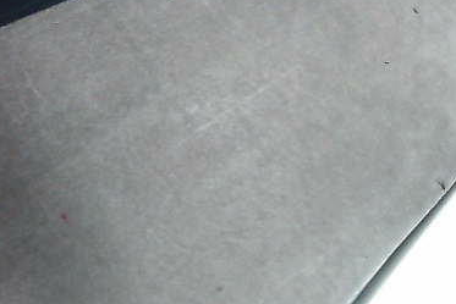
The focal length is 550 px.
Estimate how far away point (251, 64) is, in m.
0.376
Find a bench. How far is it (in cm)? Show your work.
Pixel: (240, 173)
Edge pixels: (42, 12), (363, 285)
Span in pixels = √((363 − 42)² + (285 − 12)²) = 421 px
True span ≈ 25.4 cm
Distance = focal length × true span / span in pixels = 550 × 25.4 / 421 = 33.2 cm
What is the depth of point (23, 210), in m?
0.277
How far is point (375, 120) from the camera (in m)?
0.419
